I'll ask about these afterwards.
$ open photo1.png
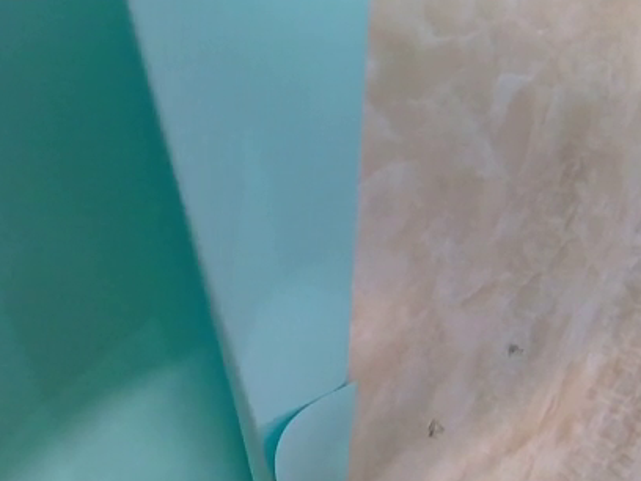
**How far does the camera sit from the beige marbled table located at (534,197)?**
21.2 cm.

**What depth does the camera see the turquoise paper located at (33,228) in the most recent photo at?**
8.5 cm.

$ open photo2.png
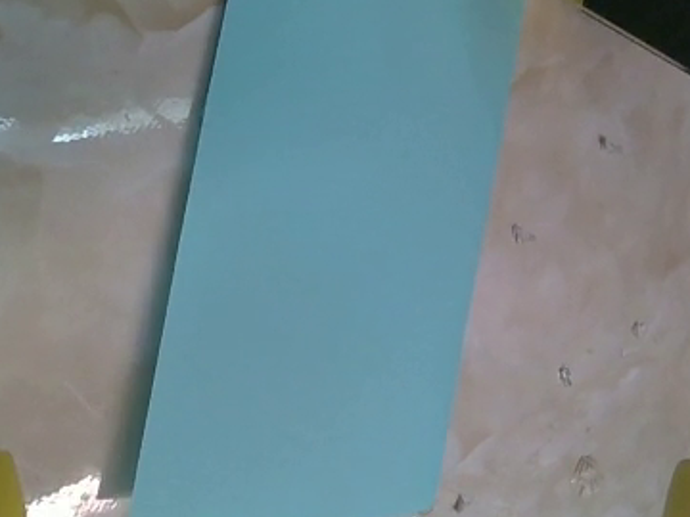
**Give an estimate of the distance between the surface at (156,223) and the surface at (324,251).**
4.5 cm.

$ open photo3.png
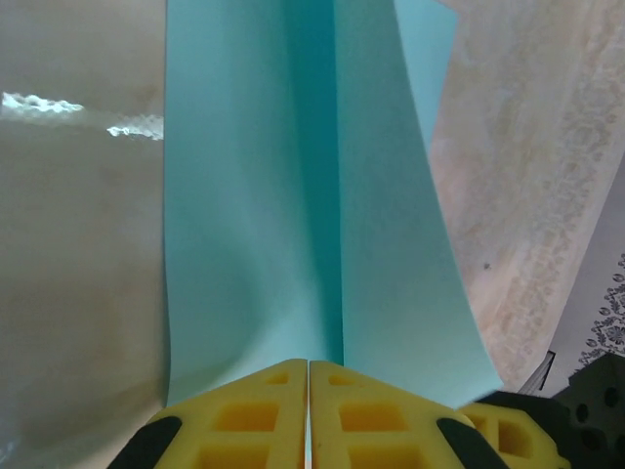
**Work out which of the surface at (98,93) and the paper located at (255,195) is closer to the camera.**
The surface at (98,93).

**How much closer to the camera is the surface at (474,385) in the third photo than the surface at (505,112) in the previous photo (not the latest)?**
10.4 cm.

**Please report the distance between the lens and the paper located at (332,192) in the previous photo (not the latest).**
18.3 cm.

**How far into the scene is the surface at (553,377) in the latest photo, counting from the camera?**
69.8 cm.

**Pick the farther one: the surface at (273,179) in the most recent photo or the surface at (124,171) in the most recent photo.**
The surface at (273,179) in the most recent photo.

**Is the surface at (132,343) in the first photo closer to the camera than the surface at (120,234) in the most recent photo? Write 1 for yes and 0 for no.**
0

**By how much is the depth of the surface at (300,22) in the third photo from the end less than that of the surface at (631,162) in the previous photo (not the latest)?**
15.3 cm.

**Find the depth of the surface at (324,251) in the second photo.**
18.4 cm.

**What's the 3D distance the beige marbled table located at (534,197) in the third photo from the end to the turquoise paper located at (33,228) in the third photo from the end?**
17.0 cm.

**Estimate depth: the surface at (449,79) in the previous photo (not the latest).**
20.4 cm.

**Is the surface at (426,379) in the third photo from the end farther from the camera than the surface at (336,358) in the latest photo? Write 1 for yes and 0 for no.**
1

